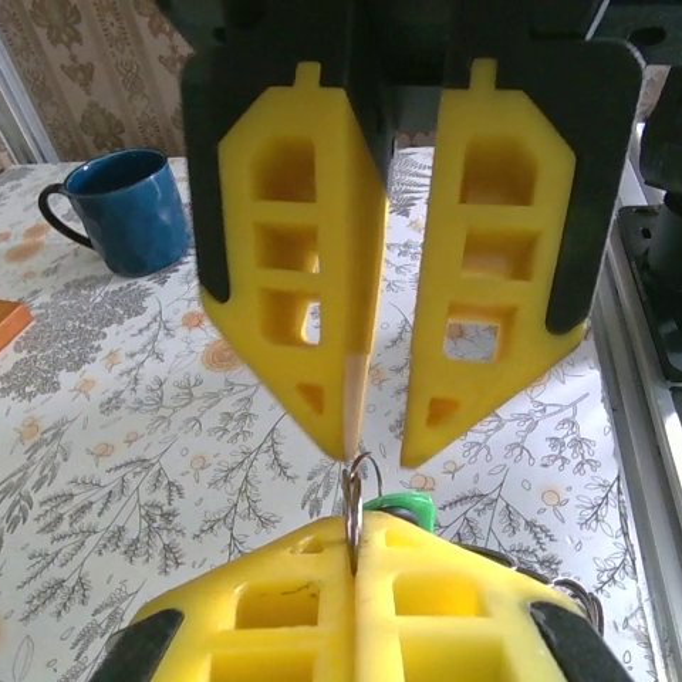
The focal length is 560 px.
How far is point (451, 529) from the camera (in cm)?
28.2
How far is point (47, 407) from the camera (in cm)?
38.7
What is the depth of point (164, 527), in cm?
30.4
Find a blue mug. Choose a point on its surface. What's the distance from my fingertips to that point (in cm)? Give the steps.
Where the fingertips would meet: pixel (356, 544), depth ≈ 9.4 cm
Blue mug: pixel (124, 198), depth ≈ 44.0 cm
Ahead = object depth − fingertip depth = 44.0 − 9.4 = 34.6 cm
Right of the fingertips ≈ -17.9 cm
Down from the fingertips ≈ -14.9 cm
Distance = √(ahead² + right² + down²) = √(34.6² + (-17.9)² + (-14.9)²) = 41.7 cm
